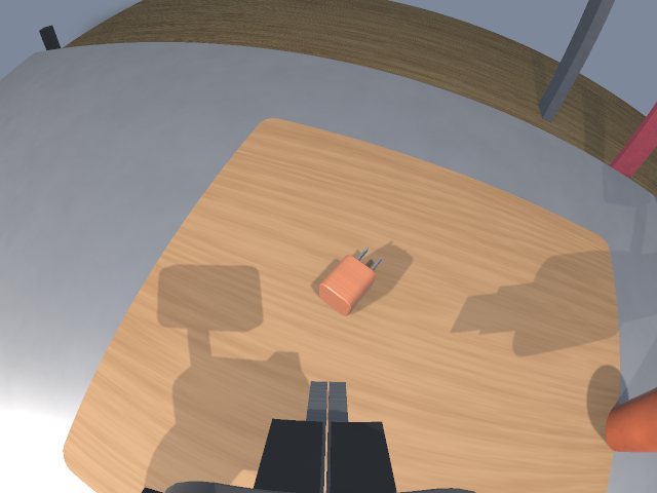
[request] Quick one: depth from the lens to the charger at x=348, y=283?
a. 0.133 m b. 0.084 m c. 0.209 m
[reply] c.
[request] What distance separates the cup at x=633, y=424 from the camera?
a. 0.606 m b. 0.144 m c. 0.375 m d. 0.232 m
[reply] b.
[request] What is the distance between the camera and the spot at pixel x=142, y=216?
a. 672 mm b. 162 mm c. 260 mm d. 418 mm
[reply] c.
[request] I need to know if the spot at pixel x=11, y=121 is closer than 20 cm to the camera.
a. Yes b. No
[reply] b.
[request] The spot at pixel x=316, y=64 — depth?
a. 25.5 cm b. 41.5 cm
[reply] b.
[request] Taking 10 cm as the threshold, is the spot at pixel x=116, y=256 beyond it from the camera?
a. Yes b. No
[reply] a.
